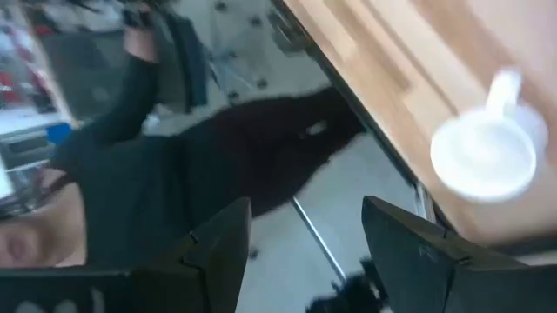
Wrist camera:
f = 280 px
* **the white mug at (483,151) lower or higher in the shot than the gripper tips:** higher
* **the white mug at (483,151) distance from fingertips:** 12.5 inches
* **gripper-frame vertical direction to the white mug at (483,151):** down
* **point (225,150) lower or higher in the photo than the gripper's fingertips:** higher
